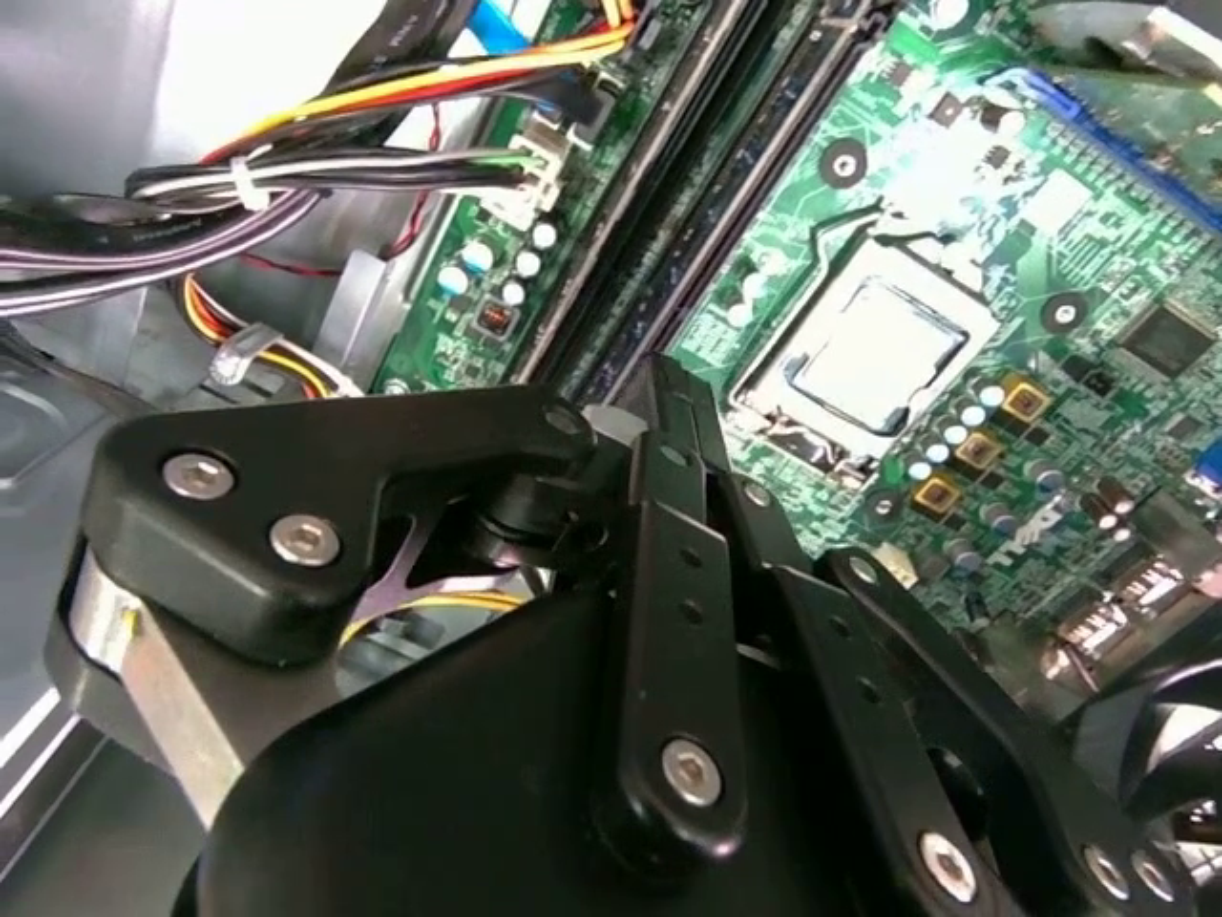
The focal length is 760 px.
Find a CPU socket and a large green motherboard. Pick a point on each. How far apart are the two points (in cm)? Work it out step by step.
CPU socket: pixel (881, 335), depth ≈ 20.4 cm
Large green motherboard: pixel (951, 339), depth ≈ 20.3 cm
Offset in the image plane ≈ 1.9 cm
Depth offset = 20.4 - 20.3 = 0.1 cm
Total distance = √(offset in the image plane² + depth offset²) = √(1.9² + 0.1²) = 1.9 cm
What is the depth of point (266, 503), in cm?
7.3
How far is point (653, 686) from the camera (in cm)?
6.9
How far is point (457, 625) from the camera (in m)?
0.29
